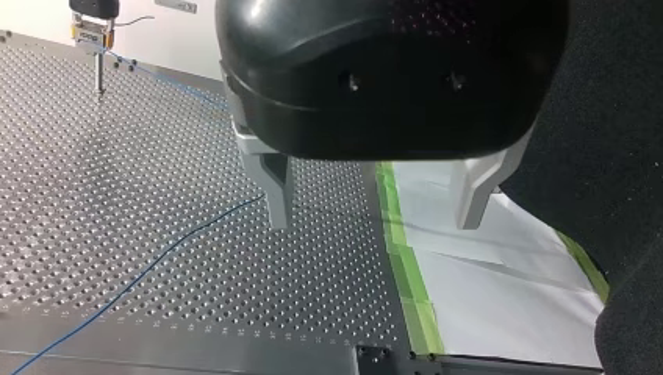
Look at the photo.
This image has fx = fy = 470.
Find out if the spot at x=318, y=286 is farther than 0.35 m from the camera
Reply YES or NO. YES
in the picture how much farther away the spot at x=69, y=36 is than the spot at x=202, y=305 Approx. 0.425 m
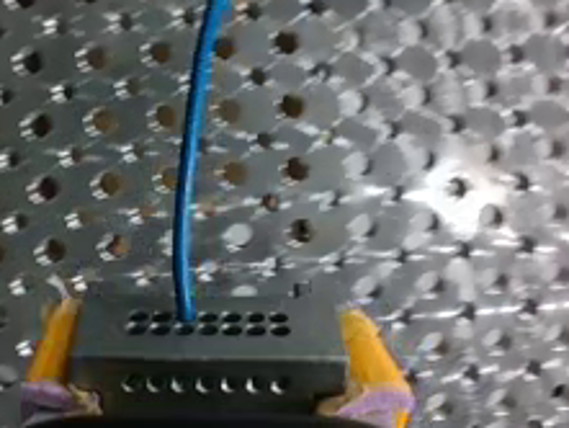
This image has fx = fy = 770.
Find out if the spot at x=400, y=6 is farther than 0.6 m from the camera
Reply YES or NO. NO
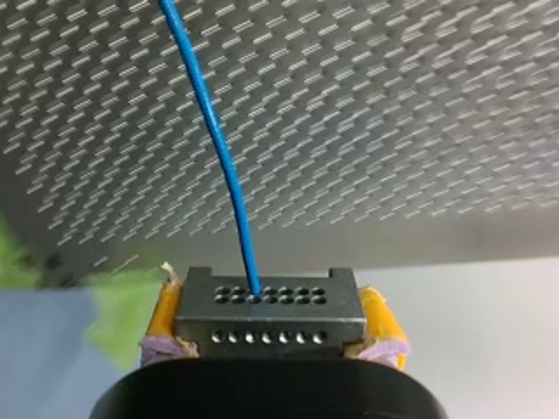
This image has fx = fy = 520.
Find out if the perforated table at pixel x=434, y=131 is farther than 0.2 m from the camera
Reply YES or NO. YES
